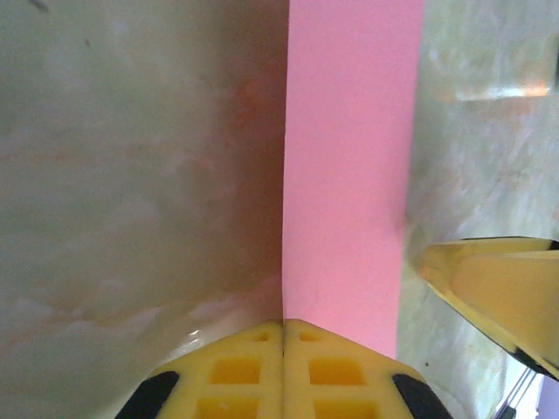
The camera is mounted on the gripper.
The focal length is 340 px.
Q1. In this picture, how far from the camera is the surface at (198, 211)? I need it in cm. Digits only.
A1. 9.0

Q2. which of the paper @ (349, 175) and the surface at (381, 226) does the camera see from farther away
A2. surface at (381, 226)

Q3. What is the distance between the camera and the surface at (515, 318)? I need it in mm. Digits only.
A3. 115

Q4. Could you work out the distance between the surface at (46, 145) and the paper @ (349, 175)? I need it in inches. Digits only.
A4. 3.7

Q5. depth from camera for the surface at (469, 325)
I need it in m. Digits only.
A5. 0.263

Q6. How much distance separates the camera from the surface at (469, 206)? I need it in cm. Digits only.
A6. 21.7

